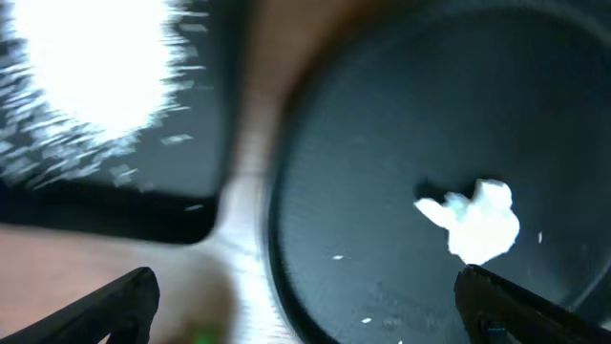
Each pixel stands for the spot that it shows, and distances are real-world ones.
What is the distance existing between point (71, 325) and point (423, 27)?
23.7 centimetres

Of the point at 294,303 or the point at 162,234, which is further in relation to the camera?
the point at 294,303

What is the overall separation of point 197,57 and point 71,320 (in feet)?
0.559

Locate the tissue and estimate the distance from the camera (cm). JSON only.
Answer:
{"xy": [477, 222], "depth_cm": 23.8}

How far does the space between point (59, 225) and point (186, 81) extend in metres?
0.114

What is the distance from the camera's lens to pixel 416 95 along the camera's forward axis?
0.226m

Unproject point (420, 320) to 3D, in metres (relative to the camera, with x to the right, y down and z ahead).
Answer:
(0.105, 0.137, 0.286)

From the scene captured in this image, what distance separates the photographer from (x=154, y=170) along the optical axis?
0.212 metres

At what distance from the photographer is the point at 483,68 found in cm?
22.8

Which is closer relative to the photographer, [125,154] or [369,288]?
[125,154]

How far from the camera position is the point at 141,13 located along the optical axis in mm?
184

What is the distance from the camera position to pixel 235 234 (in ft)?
0.778

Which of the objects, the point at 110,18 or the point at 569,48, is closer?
the point at 110,18

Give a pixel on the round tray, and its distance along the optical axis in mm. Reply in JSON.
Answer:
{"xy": [401, 114], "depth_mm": 228}

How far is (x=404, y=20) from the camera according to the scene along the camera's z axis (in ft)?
0.686

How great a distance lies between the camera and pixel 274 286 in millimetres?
239

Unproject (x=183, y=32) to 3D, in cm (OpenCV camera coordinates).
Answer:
(-7.7, -8.7, 19.1)

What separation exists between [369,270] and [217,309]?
0.426ft

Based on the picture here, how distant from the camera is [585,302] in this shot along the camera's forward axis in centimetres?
31.1
